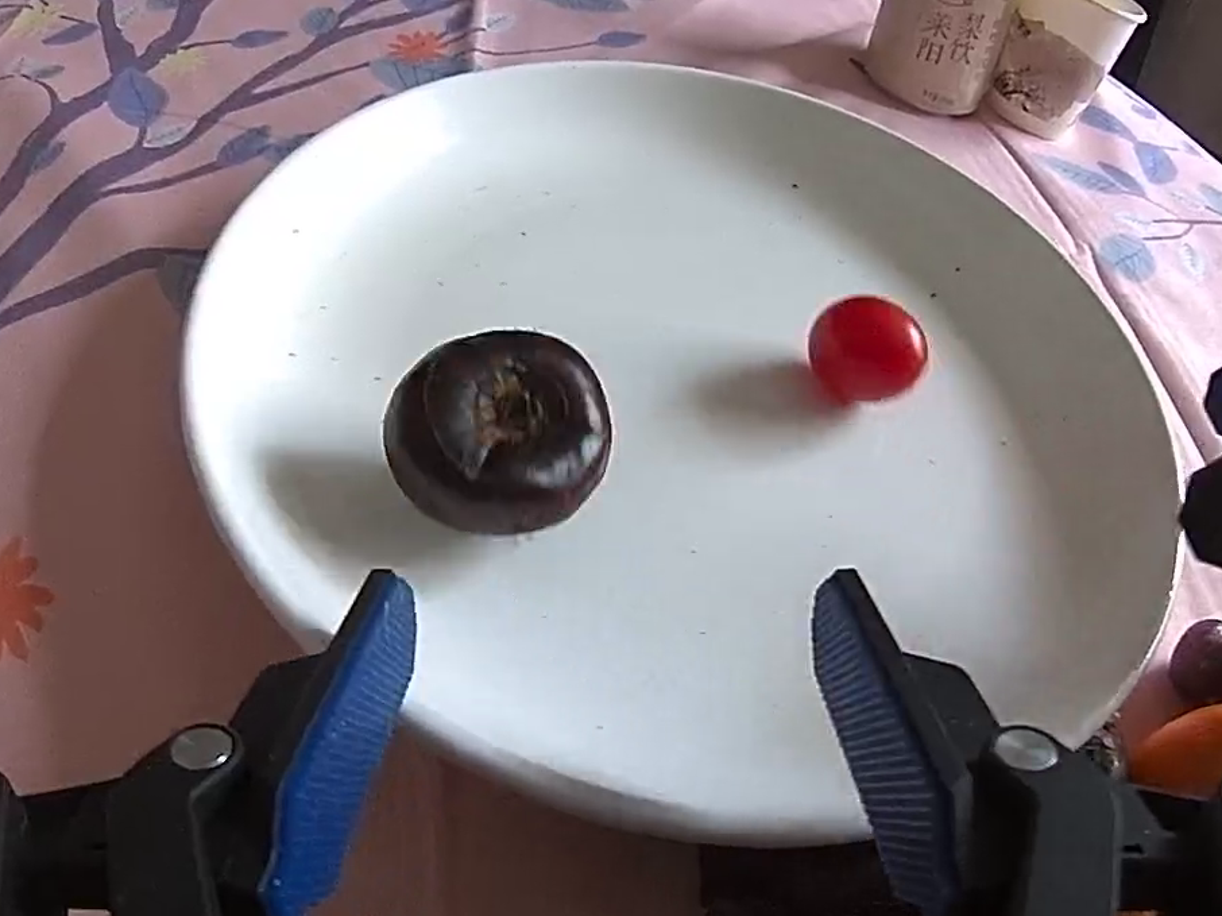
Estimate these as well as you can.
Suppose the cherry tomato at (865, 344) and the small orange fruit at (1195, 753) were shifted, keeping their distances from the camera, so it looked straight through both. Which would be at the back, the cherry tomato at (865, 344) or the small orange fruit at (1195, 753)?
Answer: the cherry tomato
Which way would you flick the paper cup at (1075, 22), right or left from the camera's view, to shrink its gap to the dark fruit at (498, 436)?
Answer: left
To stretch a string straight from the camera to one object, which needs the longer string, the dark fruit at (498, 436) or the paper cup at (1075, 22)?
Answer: the paper cup
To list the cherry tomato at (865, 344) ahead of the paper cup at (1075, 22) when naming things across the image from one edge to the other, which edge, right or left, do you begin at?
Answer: left
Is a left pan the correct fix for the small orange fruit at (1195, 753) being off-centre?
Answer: no
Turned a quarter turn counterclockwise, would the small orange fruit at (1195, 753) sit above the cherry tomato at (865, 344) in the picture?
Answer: yes
